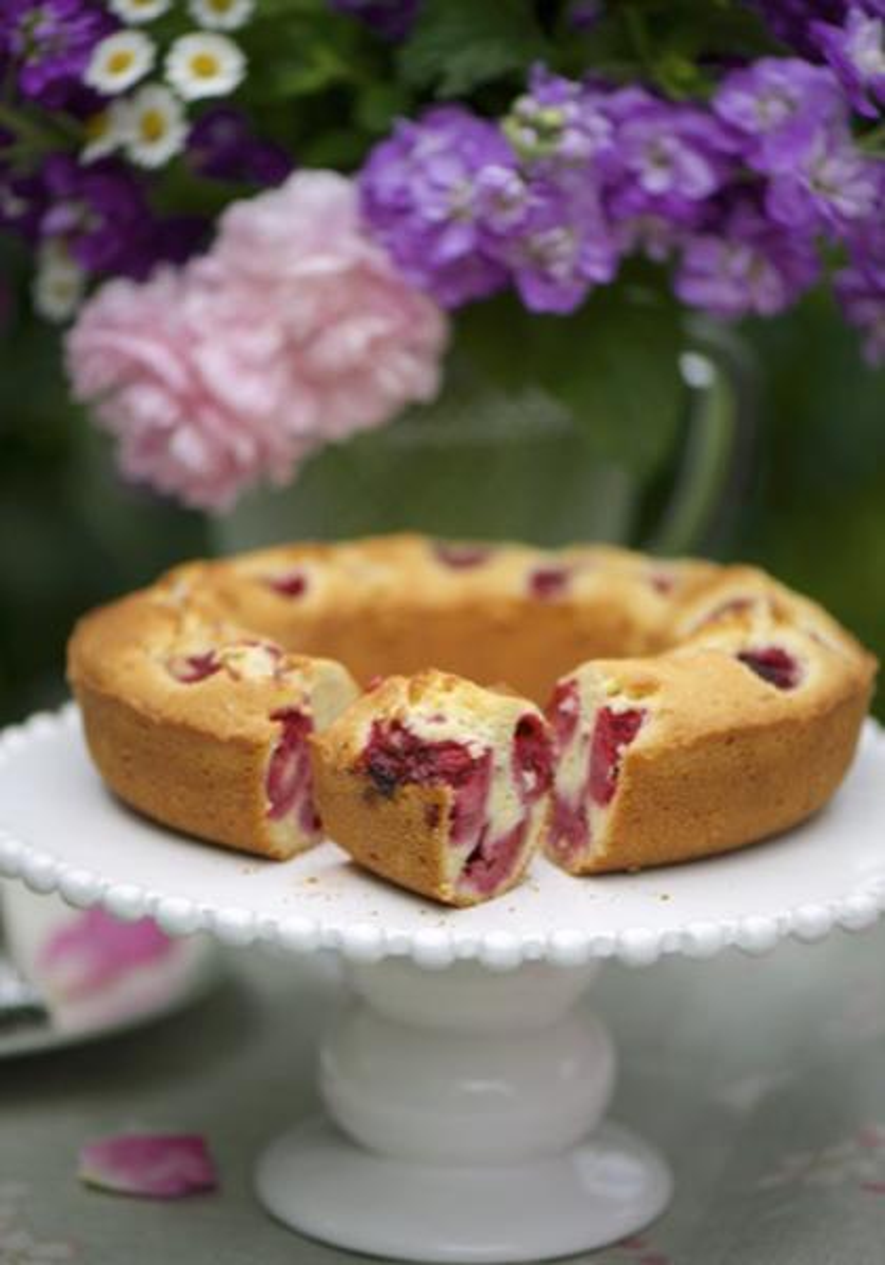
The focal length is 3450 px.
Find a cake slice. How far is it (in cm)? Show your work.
Location: (437, 785)
Edge pixels: (317, 736), (542, 827)
Size in the image = sqrt((542 - 317)^2 + (827 - 736)^2) = 243 px
True size ≈ 7.1 cm
Distance = focal length * true size / size in the image = 3450 * 7.1 / 243 = 100.8 cm
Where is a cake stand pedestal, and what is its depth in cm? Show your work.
Location: (464, 1122)
Edge pixels: (266, 1152), (633, 1135)
Size in the image = sqrt((633 - 266)^2 + (1152 - 1135)^2) = 367 px
True size ≈ 11.7 cm
Distance = focal length * true size / size in the image = 3450 * 11.7 / 367 = 110.0 cm
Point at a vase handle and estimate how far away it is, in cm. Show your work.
Location: (711, 443)
Edge pixels: (692, 551), (728, 332)
Size in the image = sqrt((728 - 692)^2 + (551 - 332)^2) = 222 px
True size ≈ 8.4 cm
Distance = focal length * true size / size in the image = 3450 * 8.4 / 222 = 130.5 cm
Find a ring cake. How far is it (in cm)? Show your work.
Location: (443, 726)
Edge pixels: (76, 694), (860, 713)
Size in the image = sqrt((860 - 76)^2 + (713 - 694)^2) = 784 px
True size ≈ 23.9 cm
Distance = focal length * true size / size in the image = 3450 * 23.9 / 784 = 105.2 cm
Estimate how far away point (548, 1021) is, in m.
1.109
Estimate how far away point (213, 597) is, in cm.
114.7
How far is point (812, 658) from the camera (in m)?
1.081
